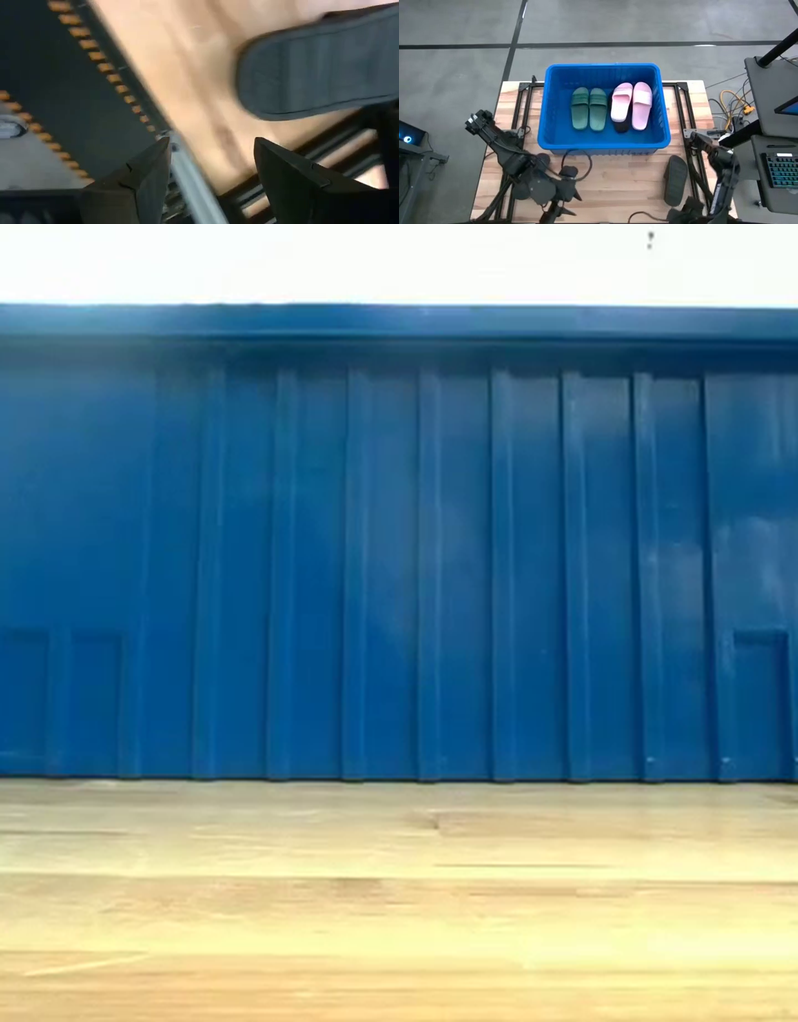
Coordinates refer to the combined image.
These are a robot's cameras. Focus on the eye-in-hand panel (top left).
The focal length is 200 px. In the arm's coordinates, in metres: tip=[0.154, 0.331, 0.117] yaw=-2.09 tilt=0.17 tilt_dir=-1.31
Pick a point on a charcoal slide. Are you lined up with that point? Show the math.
Charcoal slide: at (324, 69)
Where the gripper would land: (196, 102)
Error right in the picture ~ 0.106 m
Error up in the picture ~ 0.039 m
Picture right, in the arm's axes = (cos(yaw), sin(yaw)) = (cos(-2.09), sin(-2.09)) = (-0.496, -0.868)
Picture up, in the arm's axes = (-sin(yaw), cos(yaw)) = (0.868, -0.496)
Move = error right * picture right + error up * picture up = 0.106 * (-0.496, -0.868) + 0.039 * (0.868, -0.496) = (-0.019, -0.111) m
Goal = tip + move = (0.154, 0.331) + (-0.019, -0.111) = (0.135, 0.220) m
Distance to move = sqrt((-0.019)**2 + (-0.111)**2) = 0.113 m
Lined up (within 0.02 m)? 0.113 >= 0.02, so no
